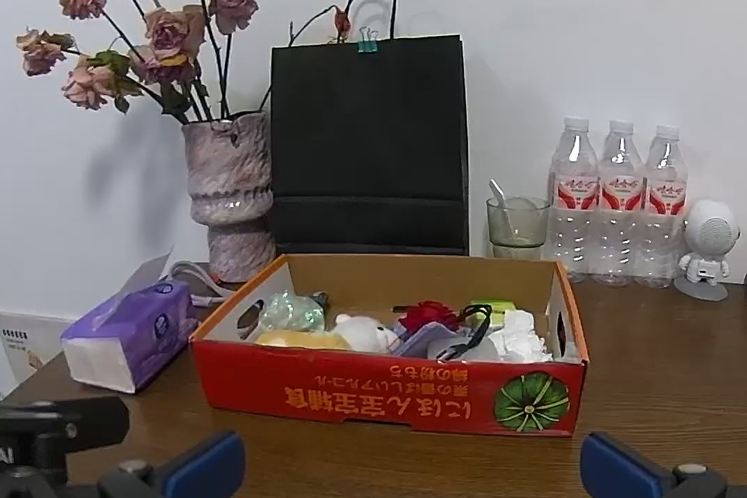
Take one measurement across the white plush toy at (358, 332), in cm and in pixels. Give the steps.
True span: about 5.9 cm
Opposite edges: (333, 330), (394, 337)
Span in the image = sqrt((394 - 333)^2 + (337 - 330)^2) = 61 px
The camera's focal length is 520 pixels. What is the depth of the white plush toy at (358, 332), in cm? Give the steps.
Distance = focal length * true span / span in the image = 520 * 5.9 / 61 = 50.3 cm
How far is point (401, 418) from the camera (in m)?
0.418
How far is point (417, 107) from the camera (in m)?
0.590
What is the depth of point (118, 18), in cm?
69.9
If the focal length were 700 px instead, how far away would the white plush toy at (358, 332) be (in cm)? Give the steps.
Distance = focal length * true span / span in the image = 700 * 5.9 / 61 = 67.7 cm
